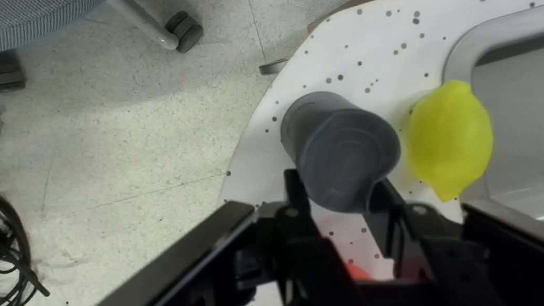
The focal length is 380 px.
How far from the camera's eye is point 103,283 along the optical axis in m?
0.914

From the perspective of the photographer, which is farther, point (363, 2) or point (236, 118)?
point (236, 118)

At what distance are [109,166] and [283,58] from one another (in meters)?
0.441

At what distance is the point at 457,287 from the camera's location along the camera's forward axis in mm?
87

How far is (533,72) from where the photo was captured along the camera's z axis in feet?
0.867

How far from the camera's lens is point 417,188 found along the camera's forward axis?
22.5 centimetres

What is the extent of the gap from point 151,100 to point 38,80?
23.8 centimetres

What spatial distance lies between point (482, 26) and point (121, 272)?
913mm

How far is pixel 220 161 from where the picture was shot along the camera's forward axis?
0.827 m

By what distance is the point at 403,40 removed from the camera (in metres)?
0.201

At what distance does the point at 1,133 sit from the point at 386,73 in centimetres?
89.6

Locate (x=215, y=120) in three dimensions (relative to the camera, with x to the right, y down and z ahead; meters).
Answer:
(-0.119, -0.067, 0.803)

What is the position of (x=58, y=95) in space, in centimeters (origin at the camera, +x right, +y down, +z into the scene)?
(-44.5, -12.0, 80.3)

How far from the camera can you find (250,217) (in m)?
0.121

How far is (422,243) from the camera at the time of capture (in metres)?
0.104

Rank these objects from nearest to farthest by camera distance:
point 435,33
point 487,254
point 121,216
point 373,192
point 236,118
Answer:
1. point 487,254
2. point 373,192
3. point 435,33
4. point 236,118
5. point 121,216

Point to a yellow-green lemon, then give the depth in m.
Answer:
[451, 142], 0.178 m

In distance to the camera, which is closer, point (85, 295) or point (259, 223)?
point (259, 223)
